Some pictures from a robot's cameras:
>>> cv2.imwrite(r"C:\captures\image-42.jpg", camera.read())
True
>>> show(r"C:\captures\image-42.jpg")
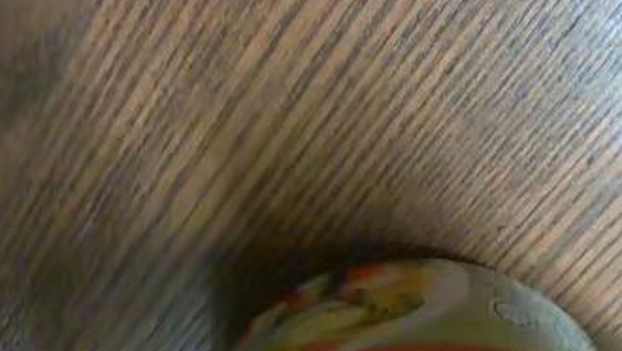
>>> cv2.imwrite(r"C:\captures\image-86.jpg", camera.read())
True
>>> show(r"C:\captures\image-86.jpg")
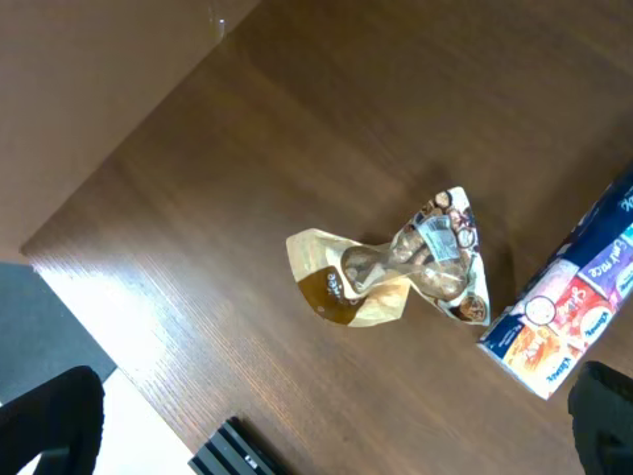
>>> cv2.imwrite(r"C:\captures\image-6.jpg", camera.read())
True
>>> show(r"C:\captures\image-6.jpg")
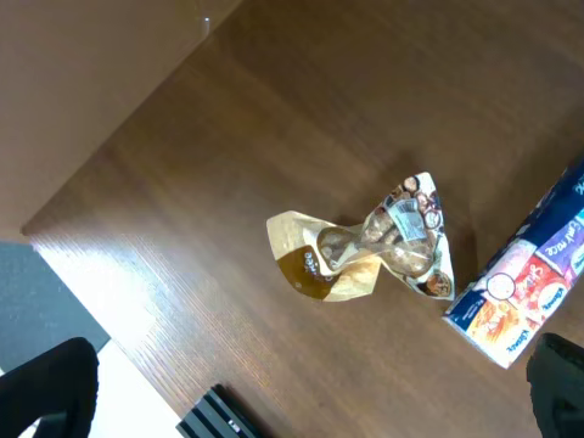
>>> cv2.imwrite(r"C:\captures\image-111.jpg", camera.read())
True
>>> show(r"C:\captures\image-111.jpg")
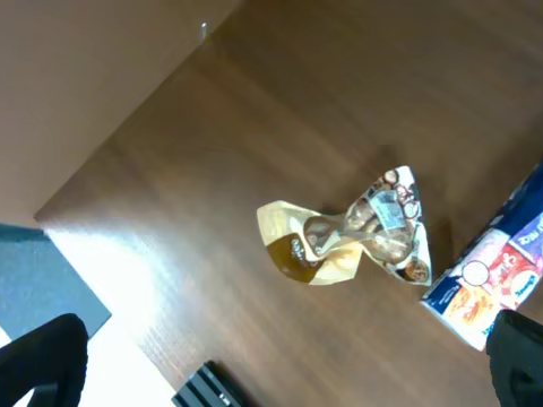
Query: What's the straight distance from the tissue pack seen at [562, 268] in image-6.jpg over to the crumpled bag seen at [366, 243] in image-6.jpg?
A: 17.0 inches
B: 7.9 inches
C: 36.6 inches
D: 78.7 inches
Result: B
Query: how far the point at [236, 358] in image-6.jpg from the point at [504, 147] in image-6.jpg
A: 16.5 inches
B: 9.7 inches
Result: A
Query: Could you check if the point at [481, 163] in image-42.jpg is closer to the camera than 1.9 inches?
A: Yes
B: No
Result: B
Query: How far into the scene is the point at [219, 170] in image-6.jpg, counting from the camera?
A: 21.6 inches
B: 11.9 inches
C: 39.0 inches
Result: A
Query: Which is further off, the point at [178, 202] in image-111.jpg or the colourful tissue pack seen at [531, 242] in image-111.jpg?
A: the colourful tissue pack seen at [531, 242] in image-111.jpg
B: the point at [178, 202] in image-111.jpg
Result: B
